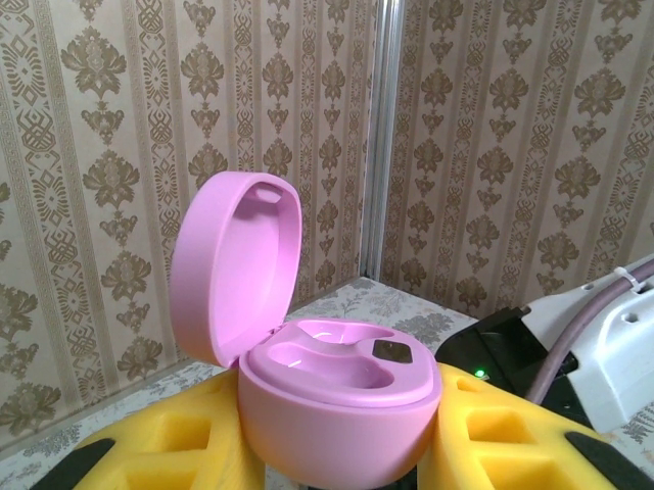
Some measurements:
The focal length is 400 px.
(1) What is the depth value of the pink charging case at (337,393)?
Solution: That's 64 millimetres.
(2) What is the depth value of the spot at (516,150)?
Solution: That's 722 millimetres.
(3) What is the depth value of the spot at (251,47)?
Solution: That's 606 millimetres.
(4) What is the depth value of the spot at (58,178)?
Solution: That's 459 millimetres.
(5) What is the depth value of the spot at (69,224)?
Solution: That's 480 millimetres.
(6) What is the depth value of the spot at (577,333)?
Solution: That's 198 millimetres.
